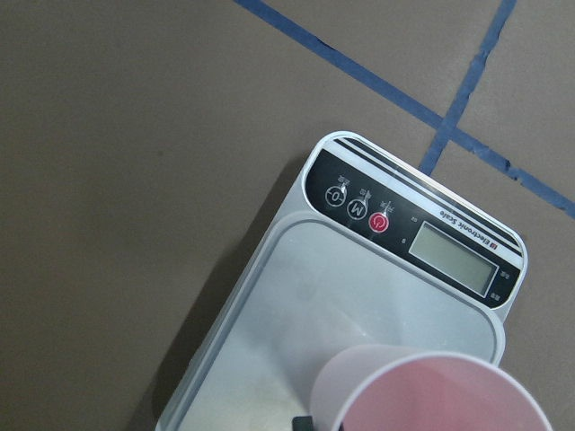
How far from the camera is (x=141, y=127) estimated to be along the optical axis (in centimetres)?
24.3

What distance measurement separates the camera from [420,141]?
0.269 meters

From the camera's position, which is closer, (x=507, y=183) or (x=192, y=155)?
(x=192, y=155)

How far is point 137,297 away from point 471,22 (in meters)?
0.278

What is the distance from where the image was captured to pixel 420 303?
0.224m

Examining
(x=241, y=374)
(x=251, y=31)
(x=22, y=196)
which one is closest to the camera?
(x=241, y=374)

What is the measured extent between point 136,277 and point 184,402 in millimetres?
74

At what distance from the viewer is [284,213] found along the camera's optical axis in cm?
23.2

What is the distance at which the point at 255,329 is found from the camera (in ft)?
0.695

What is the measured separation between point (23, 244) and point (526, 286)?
305mm

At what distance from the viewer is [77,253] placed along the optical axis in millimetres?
232

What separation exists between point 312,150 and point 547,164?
0.536ft

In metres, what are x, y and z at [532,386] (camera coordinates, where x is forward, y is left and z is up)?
(0.268, -0.158, -0.109)

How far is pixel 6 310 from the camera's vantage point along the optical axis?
8.79 inches

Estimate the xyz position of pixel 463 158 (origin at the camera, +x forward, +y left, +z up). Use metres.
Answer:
(0.273, -0.115, 0.039)

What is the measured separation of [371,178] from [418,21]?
119mm

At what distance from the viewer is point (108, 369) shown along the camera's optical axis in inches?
9.02

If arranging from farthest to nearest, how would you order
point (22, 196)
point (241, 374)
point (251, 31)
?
point (251, 31), point (22, 196), point (241, 374)

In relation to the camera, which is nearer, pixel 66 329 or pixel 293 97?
pixel 66 329

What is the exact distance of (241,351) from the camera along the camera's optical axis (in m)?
0.210

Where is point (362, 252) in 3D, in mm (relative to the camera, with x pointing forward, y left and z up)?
(223, -40, -19)

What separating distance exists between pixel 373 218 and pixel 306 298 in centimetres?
6.1
